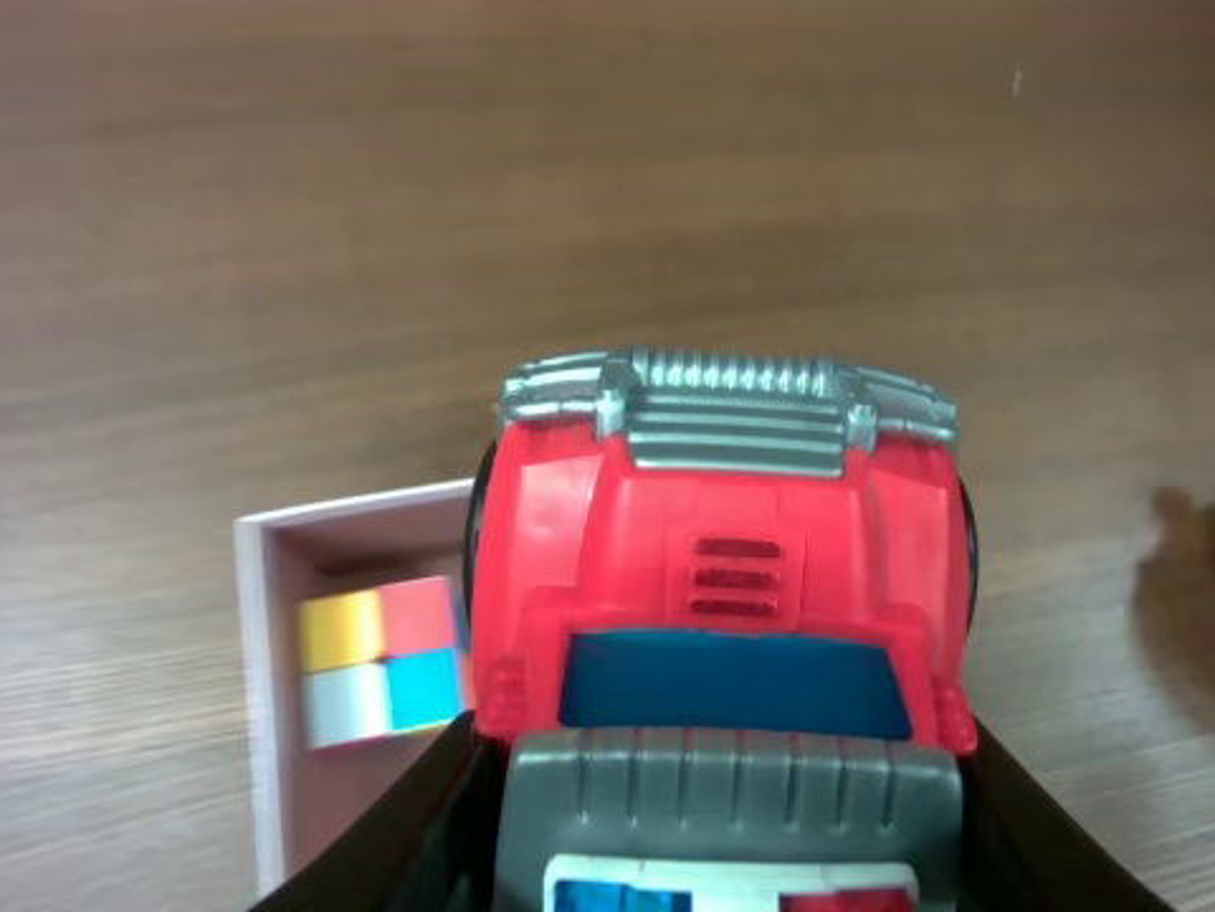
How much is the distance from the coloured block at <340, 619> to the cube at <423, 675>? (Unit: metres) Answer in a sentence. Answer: I'd say 0.036 meters.
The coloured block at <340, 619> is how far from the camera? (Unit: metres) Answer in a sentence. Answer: Its depth is about 0.284 meters.
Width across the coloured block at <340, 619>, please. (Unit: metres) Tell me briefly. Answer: Something like 0.027 meters.
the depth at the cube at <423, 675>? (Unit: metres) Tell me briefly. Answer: Maybe 0.281 meters.
